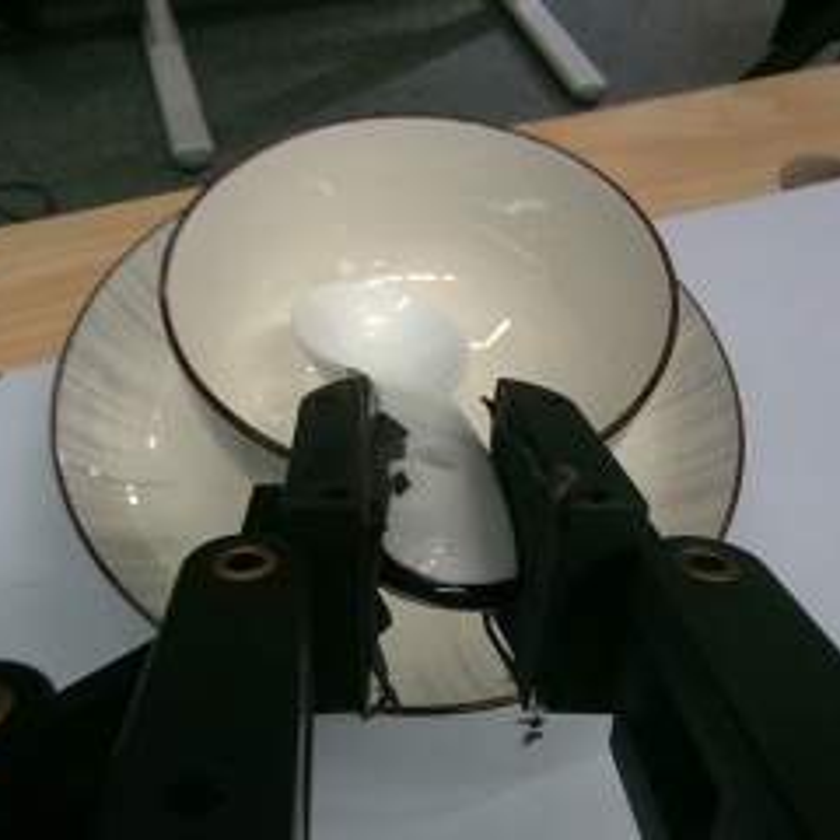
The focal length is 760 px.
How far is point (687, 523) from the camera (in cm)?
18.3
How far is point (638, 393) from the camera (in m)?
0.149
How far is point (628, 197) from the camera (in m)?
0.182
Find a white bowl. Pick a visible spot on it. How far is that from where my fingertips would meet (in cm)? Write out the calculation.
Where the fingertips would meet: at (429, 463), depth ≈ 11.2 cm
White bowl: at (446, 208), depth ≈ 20.8 cm
Forward = object depth - fingertip depth = 20.8 - 11.2 = 9.6 cm
Right of the fingertips ≈ 1.4 cm
Down from the fingertips ≈ -6.5 cm
Distance = √(forward² + right² + down²) = √(9.6² + 1.4² + (-6.5)²) = 11.7 cm
